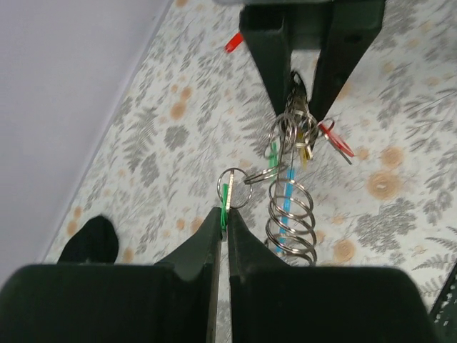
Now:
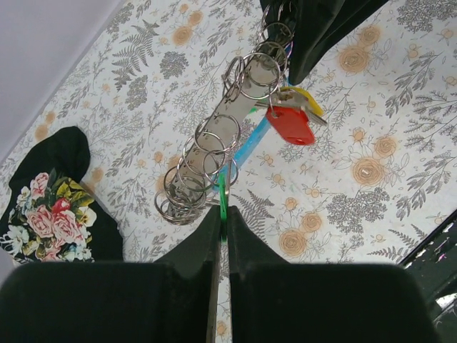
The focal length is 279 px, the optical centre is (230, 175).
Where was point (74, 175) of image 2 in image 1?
[107, 261]
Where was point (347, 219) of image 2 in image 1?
[379, 238]
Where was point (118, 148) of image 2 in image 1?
[142, 225]
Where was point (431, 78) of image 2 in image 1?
[412, 84]
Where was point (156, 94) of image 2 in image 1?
[167, 167]
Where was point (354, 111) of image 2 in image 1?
[351, 133]
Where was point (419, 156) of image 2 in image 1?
[428, 157]
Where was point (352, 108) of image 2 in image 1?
[348, 131]
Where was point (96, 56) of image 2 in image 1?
[108, 148]
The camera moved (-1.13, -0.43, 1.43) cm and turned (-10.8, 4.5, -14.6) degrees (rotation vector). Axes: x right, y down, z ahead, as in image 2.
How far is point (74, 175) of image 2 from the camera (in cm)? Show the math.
Match in image 1: (107, 261)
Lens distortion: small
With the camera's turn undone = (107, 261) rotated by (10.8, -4.5, 14.6) degrees = (73, 172)
Parallax in y = 172 - 175 = -3 px, too small to triangulate
Depth by eye ~ 54.7 cm
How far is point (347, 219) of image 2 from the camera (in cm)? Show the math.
Match in image 1: (379, 238)
Lens distortion: small
With the camera's turn undone = (379, 238) rotated by (10.8, -4.5, 14.6) degrees = (335, 214)
Parallax in x = 335 - 347 = -12 px
Pixels from centre = 335 - 230 = 105 px
Depth = (focal length * move right - pixels from centre * move ahead) / parallax = (279 * (-1.13) - 105 * 1.43) / (-12) = (-315.27 - 150.15) / (-12) = -465.42 / (-12) = 38.8 cm
